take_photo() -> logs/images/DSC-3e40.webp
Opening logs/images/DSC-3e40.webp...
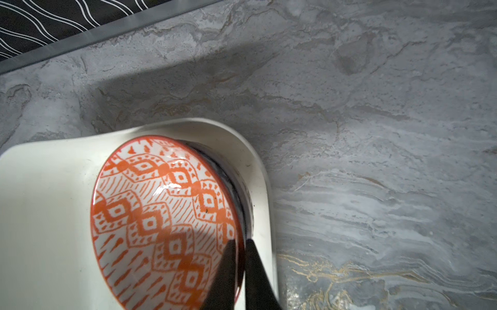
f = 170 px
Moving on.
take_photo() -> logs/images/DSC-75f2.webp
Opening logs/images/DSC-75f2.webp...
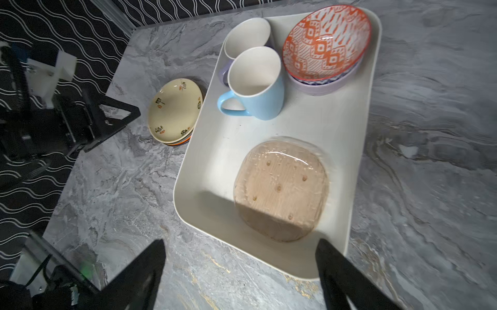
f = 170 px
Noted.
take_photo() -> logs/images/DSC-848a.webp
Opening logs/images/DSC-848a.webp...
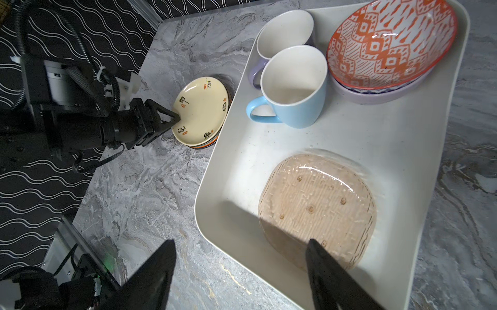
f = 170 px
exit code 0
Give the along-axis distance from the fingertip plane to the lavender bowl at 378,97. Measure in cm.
approximately 15 centimeters
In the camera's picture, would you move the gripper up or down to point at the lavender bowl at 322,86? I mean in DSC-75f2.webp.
up
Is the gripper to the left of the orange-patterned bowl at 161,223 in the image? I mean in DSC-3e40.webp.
no
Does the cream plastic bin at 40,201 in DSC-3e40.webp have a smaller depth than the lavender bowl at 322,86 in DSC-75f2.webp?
yes
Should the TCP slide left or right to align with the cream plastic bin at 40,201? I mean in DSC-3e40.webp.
left
